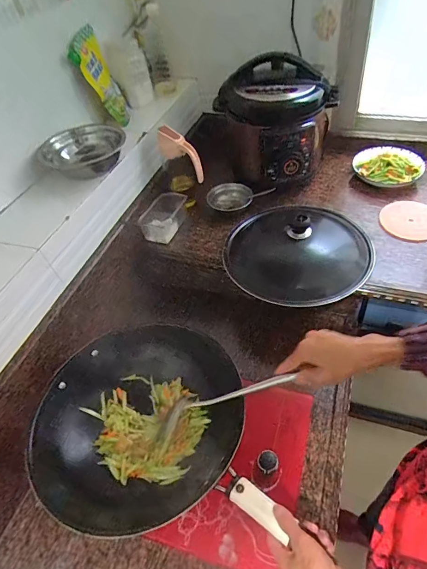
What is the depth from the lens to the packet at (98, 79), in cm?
87.4
